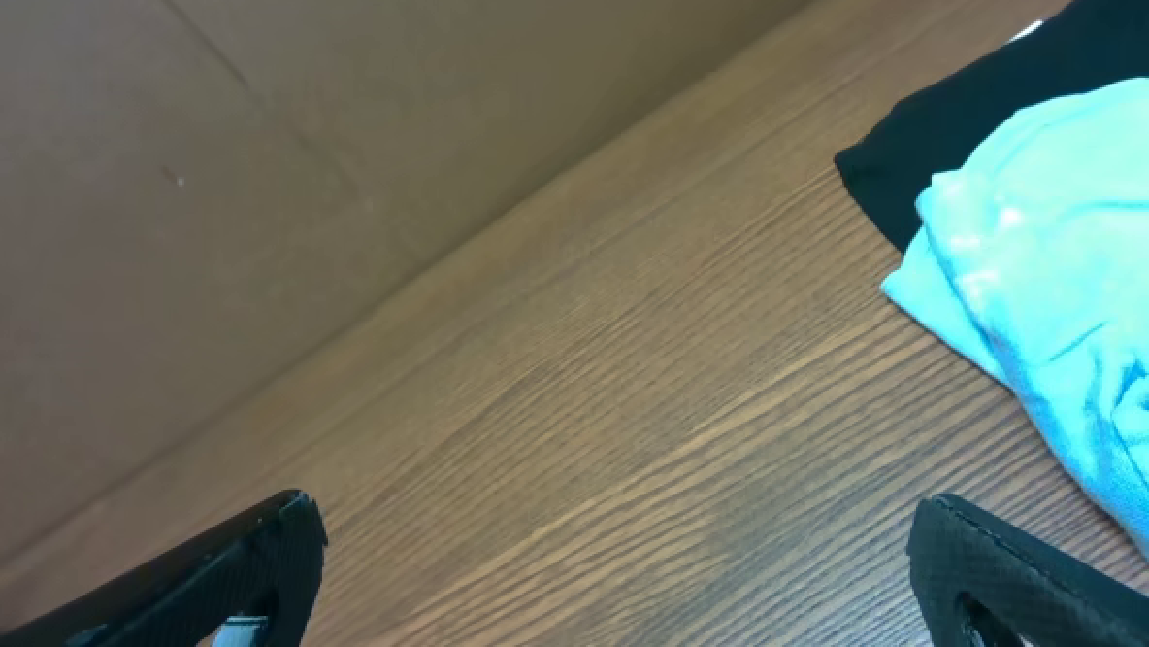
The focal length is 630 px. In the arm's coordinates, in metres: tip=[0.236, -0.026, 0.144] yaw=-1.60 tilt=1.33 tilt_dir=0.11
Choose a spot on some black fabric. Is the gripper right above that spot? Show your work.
Black fabric: at (1136, 28)
Spot straight below the gripper: below the image
Gap right in the image ≈ 0.233 m
Gap up in the image ≈ 0.307 m
Image right, in the arm's axes = (cos(yaw), sin(yaw)) = (cos(-1.60), sin(-1.60)) = (-0.029, -1.000)
Image up, in the arm's axes = (-sin(yaw), cos(yaw)) = (1.000, -0.029)
Move = gap right * image right + gap up * image up = 0.233 * (-0.029, -1.000) + 0.307 * (1.000, -0.029) = (0.300, -0.242) m
Goal = tip + move = (0.236, -0.026) + (0.300, -0.242) = (0.536, -0.268) m
Distance to move = sqrt(0.300^2 + (-0.242)^2) = 0.385 m
Lined up (within 0.02 m)? 0.385 >= 0.02, so no
